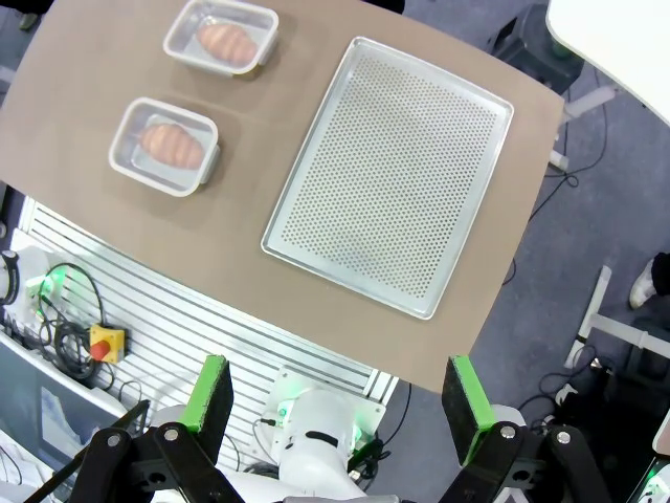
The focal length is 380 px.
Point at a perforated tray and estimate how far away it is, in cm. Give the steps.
Pixel: (384, 189)
Opposite edges: (306, 140), (476, 213)
Size in pixels = √((476 - 306)² + (213 - 140)²) = 185 px
Actual size ≈ 30.8 cm
Distance = focal length × actual size / size in pixels = 380 × 30.8 / 185 = 63.3 cm
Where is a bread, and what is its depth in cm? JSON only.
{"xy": [169, 144], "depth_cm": 57.3}
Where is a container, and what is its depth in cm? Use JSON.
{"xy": [259, 21], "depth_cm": 56.8}
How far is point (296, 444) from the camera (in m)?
0.580
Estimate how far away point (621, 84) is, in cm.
58.3
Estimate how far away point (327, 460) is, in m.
0.538
